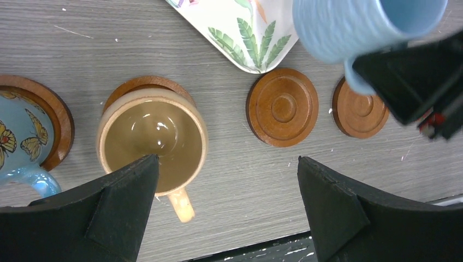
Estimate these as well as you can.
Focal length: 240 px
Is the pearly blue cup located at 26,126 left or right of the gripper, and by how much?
17cm to the left

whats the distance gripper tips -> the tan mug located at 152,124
around 15cm

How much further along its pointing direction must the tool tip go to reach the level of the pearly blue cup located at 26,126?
around 4cm

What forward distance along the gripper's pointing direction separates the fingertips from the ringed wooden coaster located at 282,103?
around 16cm

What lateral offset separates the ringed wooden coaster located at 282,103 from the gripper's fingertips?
7cm to the right

